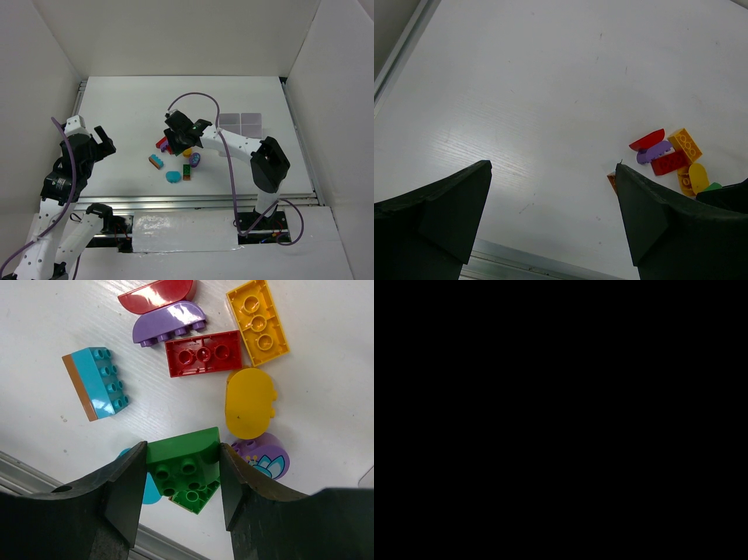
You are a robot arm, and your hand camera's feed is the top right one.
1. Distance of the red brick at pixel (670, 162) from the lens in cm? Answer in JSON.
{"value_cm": 42.4}
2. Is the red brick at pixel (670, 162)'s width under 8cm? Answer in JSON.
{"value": true}
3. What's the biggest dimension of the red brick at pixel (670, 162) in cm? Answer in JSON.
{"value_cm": 7.2}
